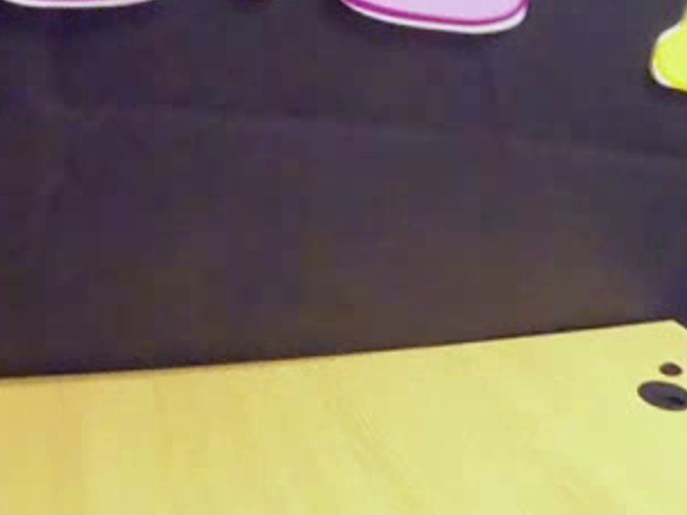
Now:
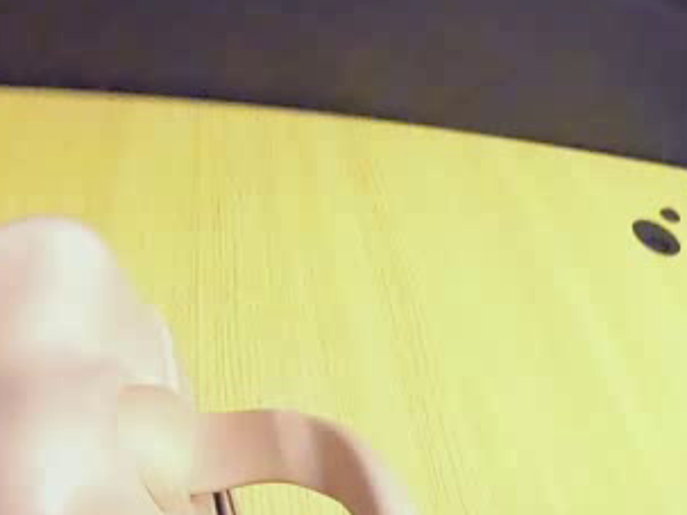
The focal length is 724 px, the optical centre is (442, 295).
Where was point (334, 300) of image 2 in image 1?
out of view
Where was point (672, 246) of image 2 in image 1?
[684, 399]
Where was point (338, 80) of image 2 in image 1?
[293, 309]
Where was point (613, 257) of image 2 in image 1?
[629, 427]
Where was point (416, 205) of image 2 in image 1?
[412, 423]
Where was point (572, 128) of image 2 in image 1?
[543, 303]
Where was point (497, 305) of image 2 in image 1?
[534, 507]
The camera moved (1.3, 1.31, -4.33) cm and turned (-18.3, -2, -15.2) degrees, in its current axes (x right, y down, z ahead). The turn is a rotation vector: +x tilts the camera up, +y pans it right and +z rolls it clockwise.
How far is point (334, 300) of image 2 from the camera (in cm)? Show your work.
Same point in image 1: out of view, so can't triangulate
Estimated depth ≈ 48.1 cm
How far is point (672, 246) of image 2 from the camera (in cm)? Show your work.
Same point in image 1: (684, 399)
Lens distortion: too large to triangulate
Estimated depth ≈ 68.8 cm
